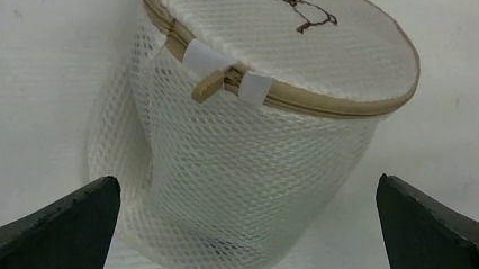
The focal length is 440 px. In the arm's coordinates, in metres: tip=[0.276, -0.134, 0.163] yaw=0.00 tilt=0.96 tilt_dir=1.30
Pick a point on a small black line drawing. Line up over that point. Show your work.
Small black line drawing: at (292, 1)
Where the gripper would land: (203, 166)
Offset right in the image ~ 0.046 m
Offset up in the image ~ 0.088 m
Image right, in the arm's axes = (cos(yaw), sin(yaw)) = (cos(0.00), sin(0.00)) = (1.000, 0.000)
Image up, in the arm's axes = (-sin(yaw), cos(yaw)) = (0.000, 1.000)
Move = offset right * image right + offset up * image up = 0.046 * (1.000, 0.000) + 0.088 * (0.000, 1.000) = (0.046, 0.088) m
Goal = tip + move = (0.276, -0.134) + (0.046, 0.088) = (0.322, -0.046) m
Distance to move = sqrt(0.046**2 + 0.088**2) = 0.099 m
Lined up already (within 0.02 m)? 0.099 >= 0.02, so no
